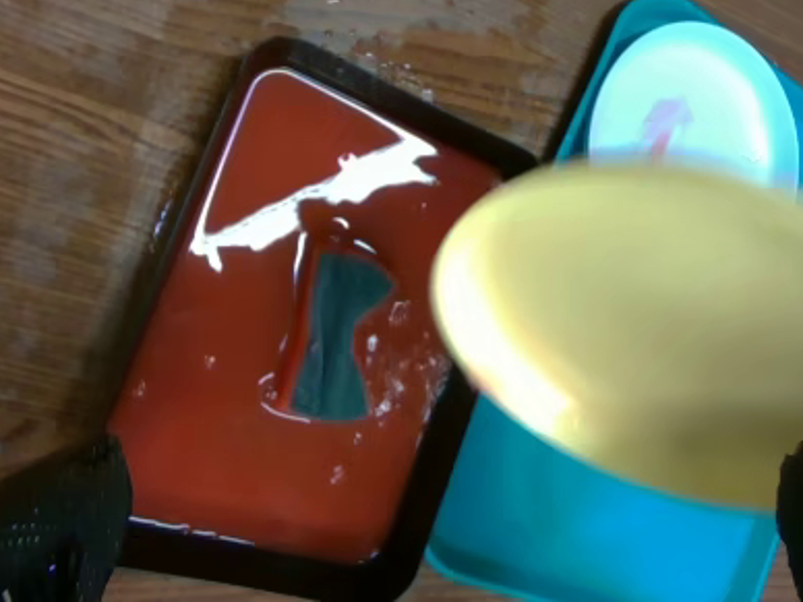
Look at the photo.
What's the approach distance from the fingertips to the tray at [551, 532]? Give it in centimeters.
24.3 centimeters
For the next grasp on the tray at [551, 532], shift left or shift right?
right
